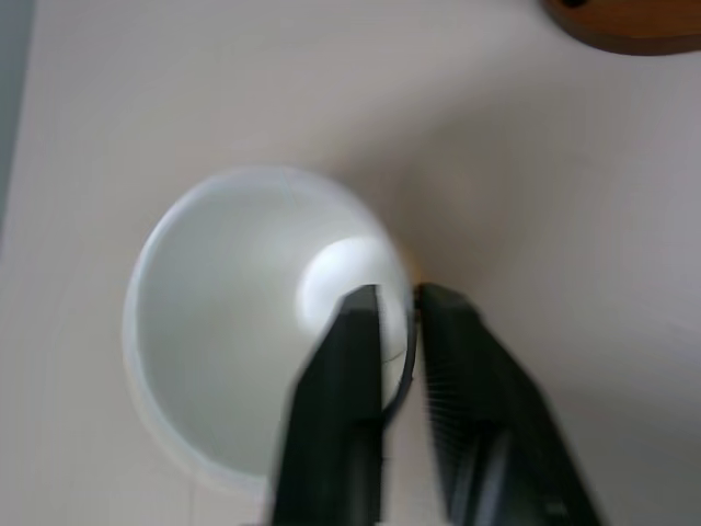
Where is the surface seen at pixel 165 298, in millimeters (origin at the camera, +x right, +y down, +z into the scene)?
(-51, 9, 119)

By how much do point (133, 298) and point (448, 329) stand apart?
0.278ft

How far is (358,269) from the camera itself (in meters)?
0.158

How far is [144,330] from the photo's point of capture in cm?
11.5

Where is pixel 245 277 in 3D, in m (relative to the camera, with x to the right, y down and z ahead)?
(-0.035, 0.004, 0.142)

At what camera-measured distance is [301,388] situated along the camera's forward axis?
6.8cm

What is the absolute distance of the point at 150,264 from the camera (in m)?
0.115

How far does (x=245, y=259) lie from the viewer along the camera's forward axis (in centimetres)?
13.6

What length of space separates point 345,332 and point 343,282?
0.278 feet

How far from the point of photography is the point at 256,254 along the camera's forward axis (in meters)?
0.139

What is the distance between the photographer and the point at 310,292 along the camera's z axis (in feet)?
0.537

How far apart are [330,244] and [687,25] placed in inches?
5.25

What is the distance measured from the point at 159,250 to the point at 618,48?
0.164 meters

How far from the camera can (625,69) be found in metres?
0.147

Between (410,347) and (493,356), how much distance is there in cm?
2.7

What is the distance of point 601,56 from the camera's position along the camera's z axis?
0.152m

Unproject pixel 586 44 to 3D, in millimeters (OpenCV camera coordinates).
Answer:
(86, -81, 155)
